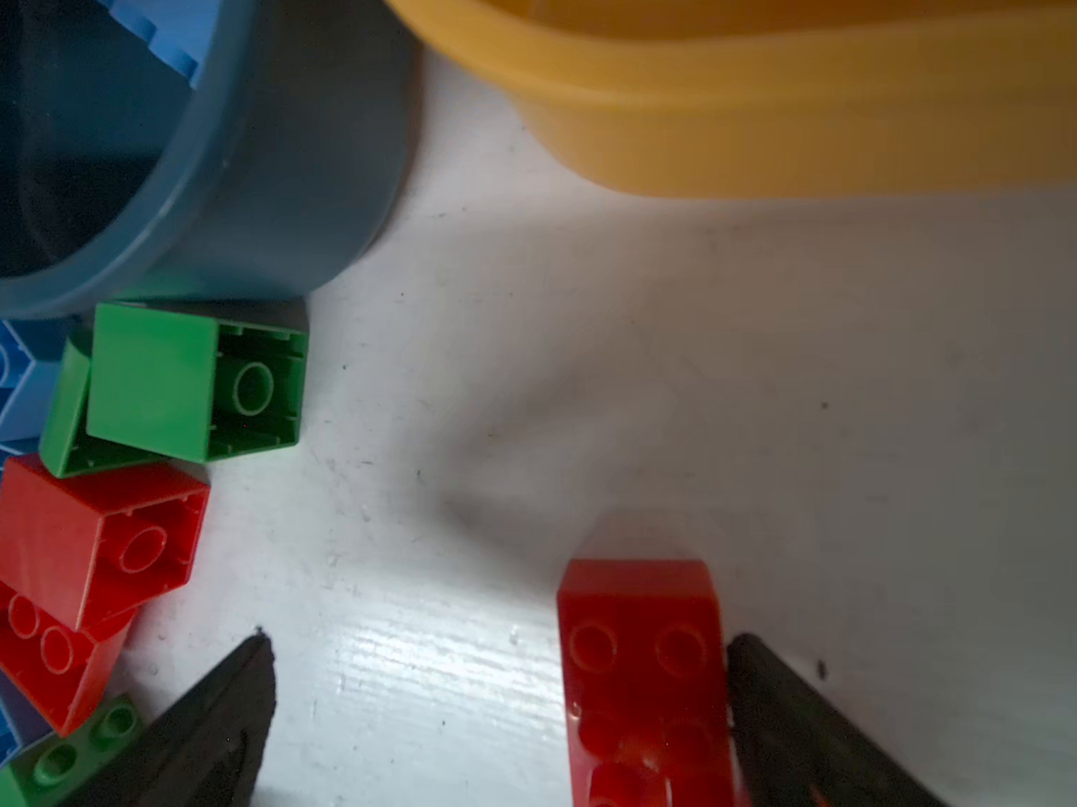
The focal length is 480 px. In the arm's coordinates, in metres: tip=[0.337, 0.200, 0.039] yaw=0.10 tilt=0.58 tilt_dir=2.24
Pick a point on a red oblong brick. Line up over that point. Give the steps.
Red oblong brick: pixel (641, 668)
Going straight down, the gripper lands at: (531, 602)
Offset right in the picture ≈ 0.027 m
Offset up in the picture ≈ -0.001 m
Picture right, in the arm's axes = (cos(yaw), sin(yaw)) = (cos(0.10), sin(0.10)) = (0.995, 0.100)
Picture up, in the arm's axes = (-sin(yaw), cos(yaw)) = (-0.100, 0.995)
Move = offset right × picture right + offset up × picture up = 0.027 × (0.995, 0.100) + (-0.001) × (-0.100, 0.995) = (0.027, 0.002) m
Target = tip + move = (0.337, 0.200) + (0.027, 0.002) = (0.364, 0.202) m
Length of the move = √(0.027² + 0.002²) = 0.027 m
Lined up already (within 0.02 m)? 0.027 ≥ 0.02, so no
